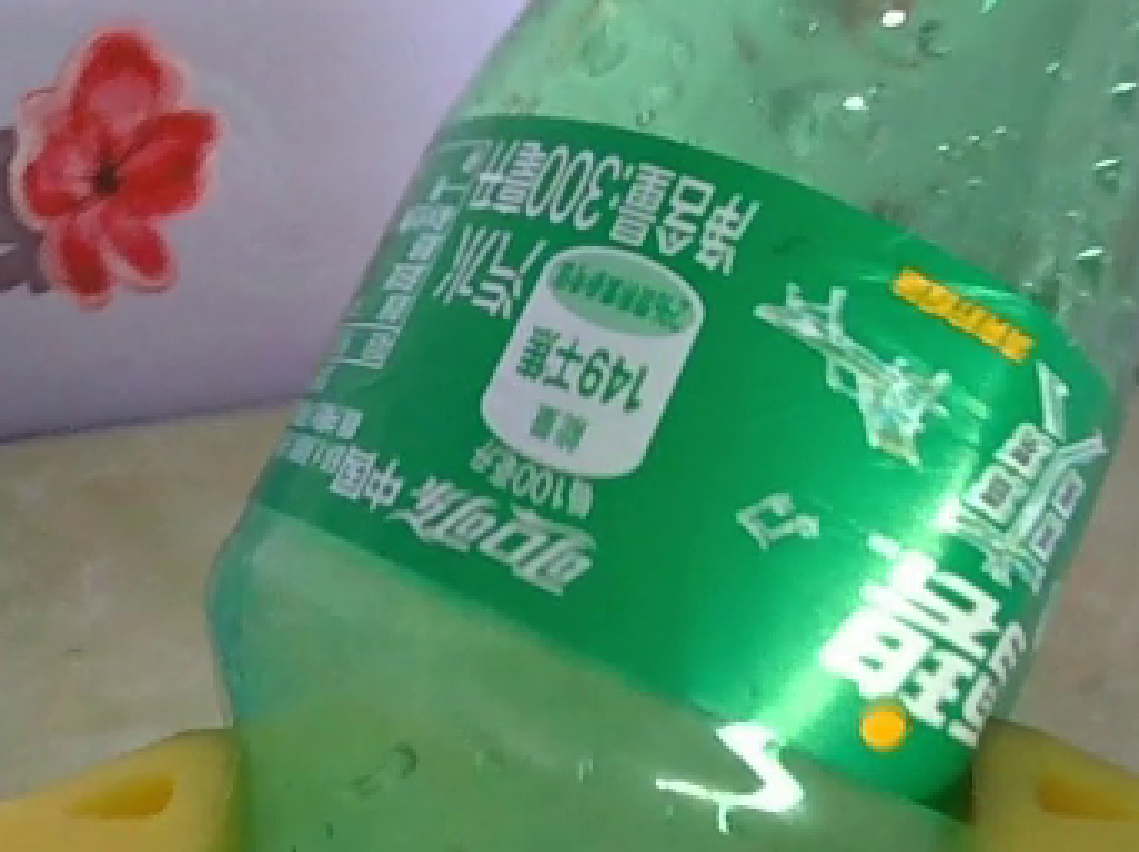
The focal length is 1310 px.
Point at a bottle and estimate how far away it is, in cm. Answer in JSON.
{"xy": [641, 567], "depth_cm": 7.5}
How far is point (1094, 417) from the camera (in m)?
0.088
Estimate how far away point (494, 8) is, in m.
0.489
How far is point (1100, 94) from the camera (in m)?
0.094
